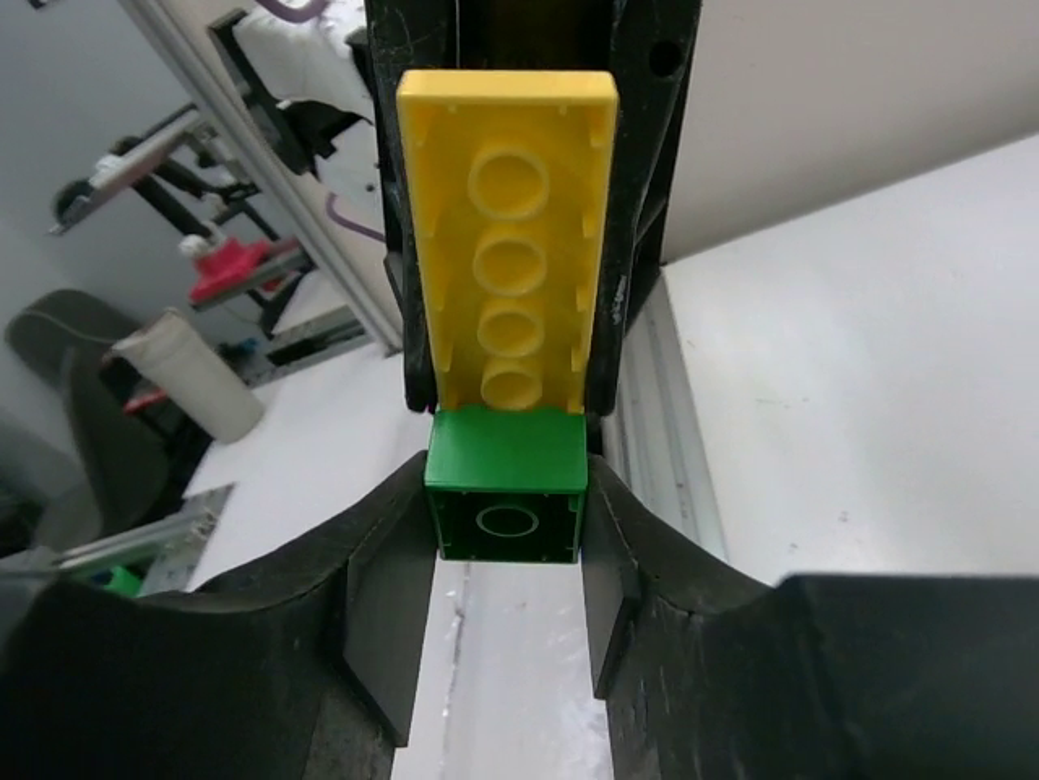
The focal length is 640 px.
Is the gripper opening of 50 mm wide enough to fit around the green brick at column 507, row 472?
Yep
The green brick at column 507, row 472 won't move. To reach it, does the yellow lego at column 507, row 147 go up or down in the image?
Down
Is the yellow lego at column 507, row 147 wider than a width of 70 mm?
Nope
